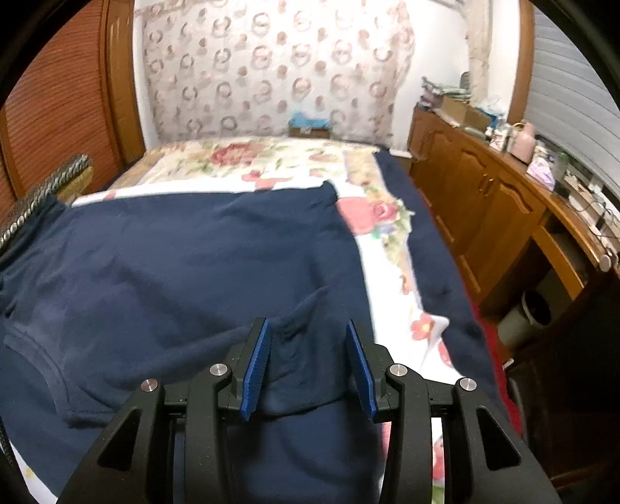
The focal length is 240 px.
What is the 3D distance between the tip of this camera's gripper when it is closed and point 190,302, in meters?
0.085

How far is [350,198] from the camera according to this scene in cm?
29.5

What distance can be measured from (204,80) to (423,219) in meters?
1.865

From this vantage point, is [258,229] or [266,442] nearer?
[266,442]

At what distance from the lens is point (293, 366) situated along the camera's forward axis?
11.9cm

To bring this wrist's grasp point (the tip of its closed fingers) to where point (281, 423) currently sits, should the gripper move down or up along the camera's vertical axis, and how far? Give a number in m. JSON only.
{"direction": "down", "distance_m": 0.040}

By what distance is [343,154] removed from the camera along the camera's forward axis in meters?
1.089

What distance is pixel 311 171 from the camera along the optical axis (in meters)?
0.932

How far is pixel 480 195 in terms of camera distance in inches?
37.56

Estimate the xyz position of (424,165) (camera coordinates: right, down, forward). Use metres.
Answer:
(0.831, -0.726, 1.505)

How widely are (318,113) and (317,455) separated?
6.447ft

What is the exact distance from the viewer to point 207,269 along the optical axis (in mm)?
174

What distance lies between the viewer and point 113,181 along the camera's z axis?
32.91 inches

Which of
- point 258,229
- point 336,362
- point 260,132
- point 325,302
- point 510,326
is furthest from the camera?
point 260,132

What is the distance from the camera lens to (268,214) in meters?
0.220

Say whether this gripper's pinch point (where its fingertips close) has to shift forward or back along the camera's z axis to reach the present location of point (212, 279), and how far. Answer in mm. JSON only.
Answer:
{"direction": "forward", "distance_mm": 38}

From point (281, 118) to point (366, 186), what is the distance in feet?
4.039

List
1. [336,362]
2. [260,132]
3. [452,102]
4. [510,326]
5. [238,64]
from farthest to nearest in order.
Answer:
[260,132], [238,64], [452,102], [510,326], [336,362]

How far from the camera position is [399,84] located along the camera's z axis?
53.38 inches

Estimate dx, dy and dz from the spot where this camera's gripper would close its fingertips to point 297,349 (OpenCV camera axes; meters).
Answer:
(-0.008, 0.008, -0.003)

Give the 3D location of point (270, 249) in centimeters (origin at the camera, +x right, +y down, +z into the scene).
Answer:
(-3.1, -1.3, 19.4)

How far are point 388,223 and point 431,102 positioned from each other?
1.362m

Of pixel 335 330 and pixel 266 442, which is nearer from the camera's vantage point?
pixel 266 442

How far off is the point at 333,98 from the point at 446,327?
175.5cm

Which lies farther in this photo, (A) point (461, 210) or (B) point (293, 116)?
(B) point (293, 116)

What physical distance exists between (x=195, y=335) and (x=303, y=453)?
0.093 meters

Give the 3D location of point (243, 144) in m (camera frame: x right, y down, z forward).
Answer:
(-0.350, -0.647, 1.136)
